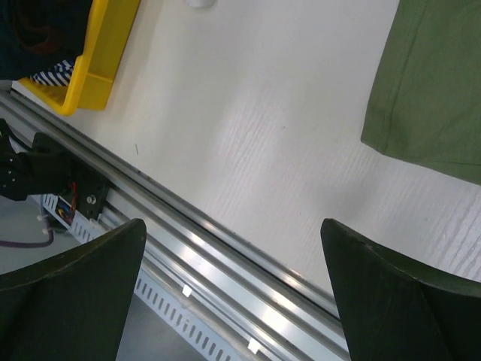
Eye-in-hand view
(1) How far from the tips of my gripper is the striped garment at (57, 75)?
Solution: 15.8 inches
(2) How far from the tips of my gripper is the yellow bin at (110, 19)?
Solution: 13.6 inches
